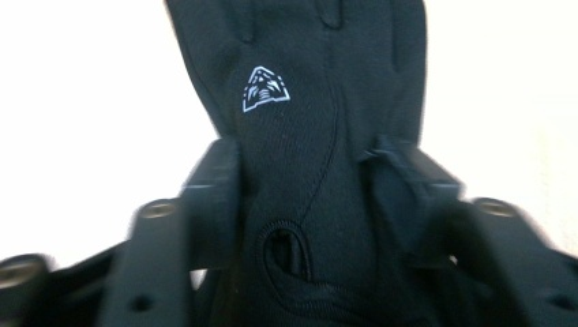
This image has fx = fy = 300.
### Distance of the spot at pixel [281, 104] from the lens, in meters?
about 0.115 meters

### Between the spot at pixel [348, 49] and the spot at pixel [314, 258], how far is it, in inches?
about 3.7 inches

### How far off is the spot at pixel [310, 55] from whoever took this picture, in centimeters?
about 13.0 centimeters

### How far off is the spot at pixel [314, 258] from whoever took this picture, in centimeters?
about 9.5 centimeters

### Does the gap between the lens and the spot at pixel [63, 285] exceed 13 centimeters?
no

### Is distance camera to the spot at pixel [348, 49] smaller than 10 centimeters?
no

